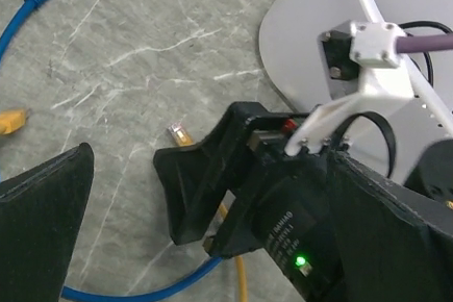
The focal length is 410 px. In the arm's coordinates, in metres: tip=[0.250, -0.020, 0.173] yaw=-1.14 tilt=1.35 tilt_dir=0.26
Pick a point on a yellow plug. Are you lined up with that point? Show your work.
Yellow plug: pixel (11, 120)
Spot straight below the gripper: (66, 212)
Error right in the picture ≈ -0.047 m
Error up in the picture ≈ 0.046 m
Picture right, in the arm's axes = (cos(yaw), sin(yaw)) = (cos(-1.14), sin(-1.14)) = (0.418, -0.909)
Picture up, in the arm's axes = (-sin(yaw), cos(yaw)) = (0.909, 0.418)
Move = error right × picture right + error up × picture up = -0.047 × (0.418, -0.909) + 0.046 × (0.909, 0.418) = (0.022, 0.062) m
Goal = tip + move = (0.250, -0.020) + (0.022, 0.062) = (0.272, 0.042) m
Length of the move = √(0.022² + 0.062²) = 0.066 m
Lined up (within 0.02 m)? 0.066 ≥ 0.02, so no
